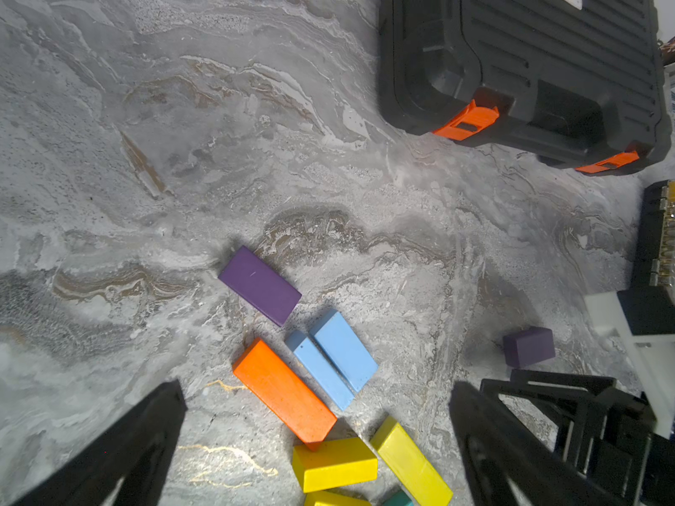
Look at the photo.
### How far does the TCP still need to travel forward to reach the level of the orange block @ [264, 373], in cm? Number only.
8.3

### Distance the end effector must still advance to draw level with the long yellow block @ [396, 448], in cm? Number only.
7.8

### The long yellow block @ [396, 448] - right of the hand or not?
yep

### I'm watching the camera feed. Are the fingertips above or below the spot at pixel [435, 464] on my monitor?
above

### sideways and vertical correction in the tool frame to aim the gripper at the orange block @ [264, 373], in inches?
1.5 to the left, 3.5 down

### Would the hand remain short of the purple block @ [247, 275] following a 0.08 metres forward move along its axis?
yep

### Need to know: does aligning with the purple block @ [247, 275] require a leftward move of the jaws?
yep

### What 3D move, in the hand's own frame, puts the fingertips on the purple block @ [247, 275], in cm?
5.1 to the left, 2.9 down, 11.6 forward

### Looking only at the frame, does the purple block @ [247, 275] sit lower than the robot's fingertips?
nope

